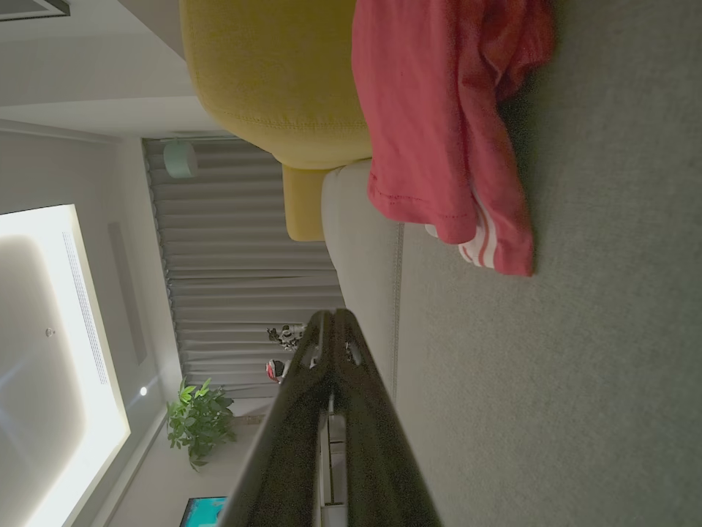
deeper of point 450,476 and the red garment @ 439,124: point 450,476
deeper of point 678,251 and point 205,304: point 205,304
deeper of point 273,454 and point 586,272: point 586,272
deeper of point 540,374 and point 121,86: point 121,86
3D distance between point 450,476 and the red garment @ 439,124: 0.266 m
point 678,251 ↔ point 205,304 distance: 4.231 m
